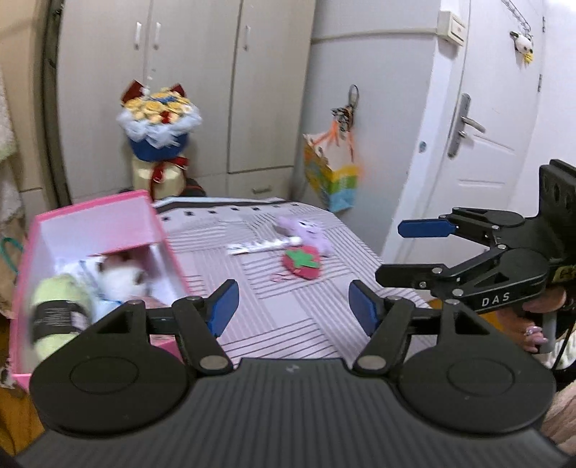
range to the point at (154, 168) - 77.7 cm
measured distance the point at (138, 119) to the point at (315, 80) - 80.9 cm
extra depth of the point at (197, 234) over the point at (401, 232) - 24.3 cm
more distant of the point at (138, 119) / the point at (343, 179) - The point at (343, 179)
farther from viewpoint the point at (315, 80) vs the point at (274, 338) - The point at (315, 80)
